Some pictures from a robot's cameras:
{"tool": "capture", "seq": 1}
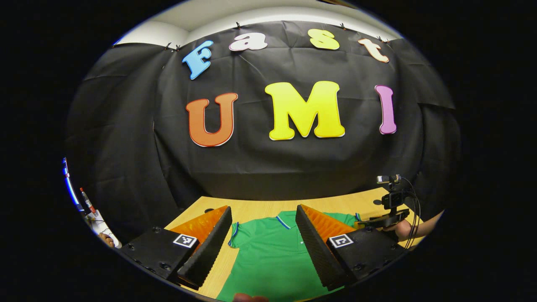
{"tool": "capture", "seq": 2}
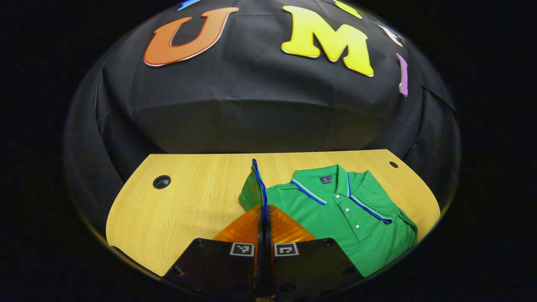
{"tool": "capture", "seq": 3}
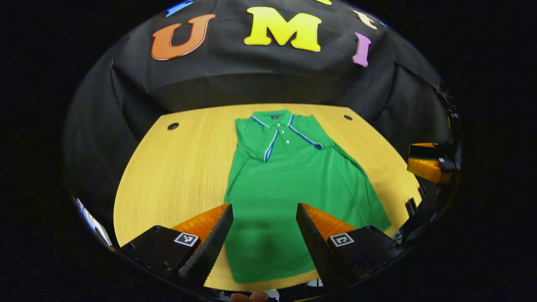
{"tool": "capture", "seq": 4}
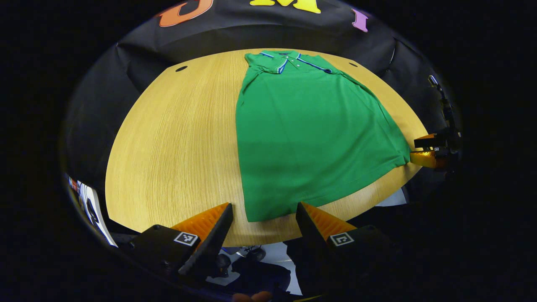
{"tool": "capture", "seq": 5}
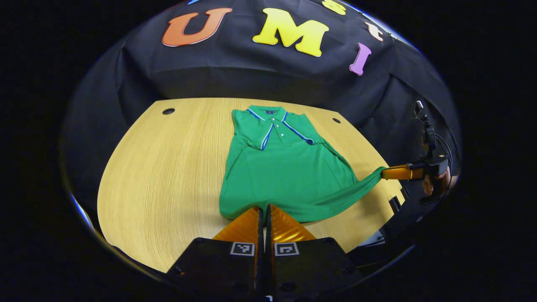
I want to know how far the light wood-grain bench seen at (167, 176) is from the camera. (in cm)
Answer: 22.0 cm
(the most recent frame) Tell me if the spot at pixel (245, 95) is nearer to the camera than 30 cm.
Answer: no
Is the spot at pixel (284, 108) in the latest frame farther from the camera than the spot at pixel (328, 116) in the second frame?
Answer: yes
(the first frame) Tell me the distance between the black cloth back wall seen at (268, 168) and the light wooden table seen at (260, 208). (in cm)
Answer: 21.3 cm
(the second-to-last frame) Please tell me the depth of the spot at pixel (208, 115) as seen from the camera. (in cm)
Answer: 20.5 cm
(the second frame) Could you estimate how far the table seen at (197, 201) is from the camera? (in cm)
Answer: 21.3 cm
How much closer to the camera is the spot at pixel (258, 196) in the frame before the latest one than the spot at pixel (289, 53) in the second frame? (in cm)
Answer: 10.1 cm
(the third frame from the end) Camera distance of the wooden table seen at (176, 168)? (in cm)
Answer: 28.3 cm
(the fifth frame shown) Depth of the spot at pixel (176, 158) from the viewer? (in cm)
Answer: 25.9 cm
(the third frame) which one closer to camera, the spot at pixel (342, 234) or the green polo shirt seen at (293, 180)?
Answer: the spot at pixel (342, 234)
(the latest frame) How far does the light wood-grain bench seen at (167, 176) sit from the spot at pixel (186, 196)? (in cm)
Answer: 7.0 cm
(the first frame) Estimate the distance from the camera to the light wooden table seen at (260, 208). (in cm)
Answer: 56.4 cm
